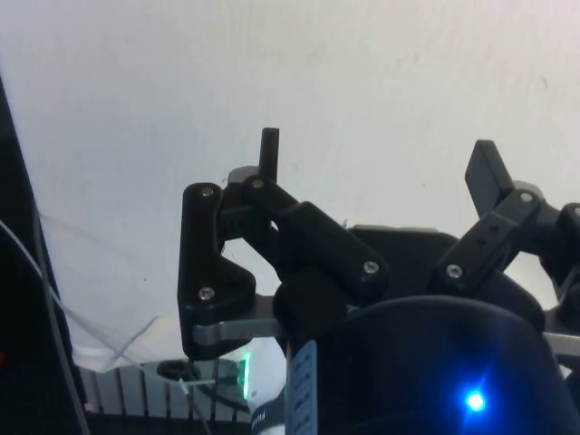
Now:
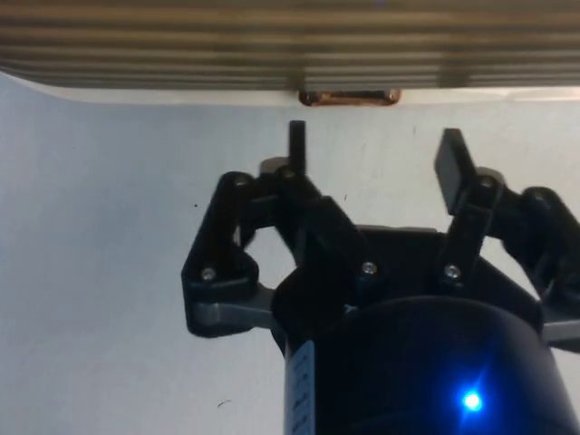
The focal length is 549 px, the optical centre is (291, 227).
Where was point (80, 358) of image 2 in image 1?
[100, 138]
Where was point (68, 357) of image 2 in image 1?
[91, 138]
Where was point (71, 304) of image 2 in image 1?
[85, 87]
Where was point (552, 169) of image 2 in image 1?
out of view
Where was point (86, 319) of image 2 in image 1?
[100, 100]
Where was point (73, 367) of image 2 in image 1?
[96, 147]
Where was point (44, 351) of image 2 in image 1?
[70, 132]
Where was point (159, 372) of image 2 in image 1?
[169, 150]
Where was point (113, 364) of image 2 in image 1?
[129, 144]
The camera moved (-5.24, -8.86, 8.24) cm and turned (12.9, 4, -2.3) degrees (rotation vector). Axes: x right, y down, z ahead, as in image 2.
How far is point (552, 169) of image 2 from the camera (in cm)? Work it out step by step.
Match in image 1: out of view, so can't triangulate
Depth ~ 41.7 cm
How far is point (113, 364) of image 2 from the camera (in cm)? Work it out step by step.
Match in image 1: (129, 144)
Lens distortion: small
Corrected for the turn = (129, 144) rotated by (-12.9, -4, 2.3) degrees = (89, 261)
Shift in y = 261 - 364 = -103 px
Pixels from centre = 261 - 227 = 34 px
Depth = (focal length * move down - pixels from centre * move ahead) / shift = (549 * (-8.86) - 34 * 8.24) / (-103) = (-4864.14 - 280.16) / (-103) = -5144.3 / (-103) = 49.9 cm
